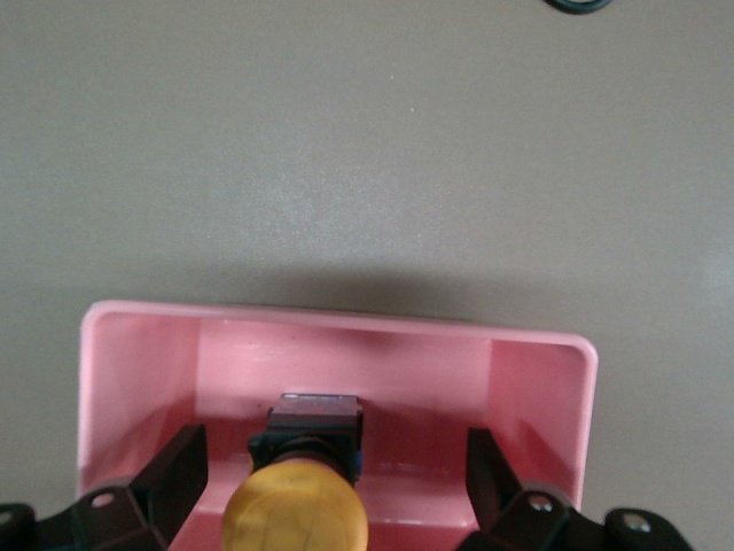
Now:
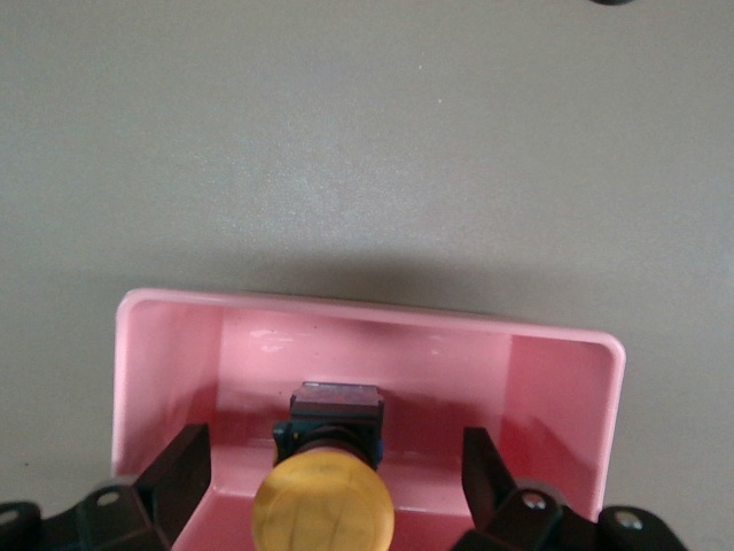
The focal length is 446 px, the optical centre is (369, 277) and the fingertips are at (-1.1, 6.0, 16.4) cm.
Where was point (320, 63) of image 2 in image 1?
[292, 74]
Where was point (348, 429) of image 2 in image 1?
[325, 439]
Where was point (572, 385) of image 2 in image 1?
[549, 388]
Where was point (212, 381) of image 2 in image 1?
[189, 393]
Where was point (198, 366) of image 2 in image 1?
[173, 379]
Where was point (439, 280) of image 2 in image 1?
[417, 288]
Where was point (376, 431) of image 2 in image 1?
[354, 441]
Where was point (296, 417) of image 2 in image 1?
[272, 429]
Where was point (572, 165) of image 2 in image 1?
[546, 171]
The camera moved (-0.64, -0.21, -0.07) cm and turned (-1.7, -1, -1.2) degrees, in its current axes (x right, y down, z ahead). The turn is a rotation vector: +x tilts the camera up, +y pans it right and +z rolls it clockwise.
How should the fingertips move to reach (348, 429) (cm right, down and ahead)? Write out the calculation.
Same point in image 1: (325, 439)
Lens distortion: small
Without the rotation = (325, 439) rotated by (1.7, 1, 1.2) degrees = (330, 423)
Shift in x = 330 - 348 = -18 px
Pixels from centre = 330 - 369 = -39 px
Depth = (focal length * move right - pixels from centre * move ahead) / shift = (446 * (-0.64) - (-39) * (-0.07)) / (-18) = (-285.44 - 2.73) / (-18) = -288.17 / (-18) = 16.0 cm
Right of the camera = (x - centre x) * depth / focal length = (348 - 369) * 16.0 / 446 = -0.8 cm
Down from the camera = (y - centre y) * depth / focal length = (429 - 277) * 16.0 / 446 = 5.5 cm
From the fingertips = (right, down, depth) - fingertips = (-0.8, 5.5, 16.0) - (-1.1, 6.0, 16.4) = (0.3, -0.5, -0.4) cm
Would closing now pinch that exact spot? yes
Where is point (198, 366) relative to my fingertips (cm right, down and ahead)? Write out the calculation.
Same point in image 1: (173, 379)
Lens distortion: small
Without the rotation = (173, 379) rotated by (1.7, 1, 1.2) degrees = (181, 360)
Shift in x = 181 - 198 = -17 px
Pixels from centre = 181 - 369 = -188 px
Depth = (focal length * move right - pixels from centre * move ahead) / shift = (446 * (-0.64) - (-188) * (-0.07)) / (-17) = (-285.44 - 13.16) / (-17) = -298.6 / (-17) = 17.6 cm
Right of the camera = (x - centre x) * depth / focal length = (198 - 369) * 17.6 / 446 = -6.7 cm
Down from the camera = (y - centre y) * depth / focal length = (366 - 277) * 17.6 / 446 = 3.5 cm
From the fingertips = (right, down, depth) - fingertips = (-6.7, 3.5, 17.6) - (-1.1, 6.0, 16.4) = (-5.6, -2.5, 1.2) cm
Would closing now pinch that exact spot? no
